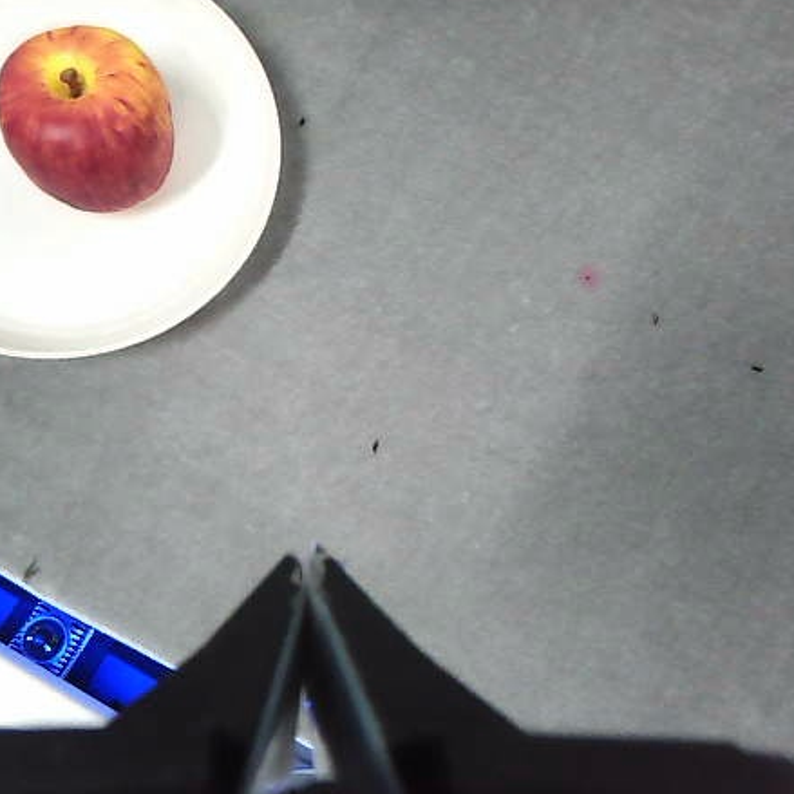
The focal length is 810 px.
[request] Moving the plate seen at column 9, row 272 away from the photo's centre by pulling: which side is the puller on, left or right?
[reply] left
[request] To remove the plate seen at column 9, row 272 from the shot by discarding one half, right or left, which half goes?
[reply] left
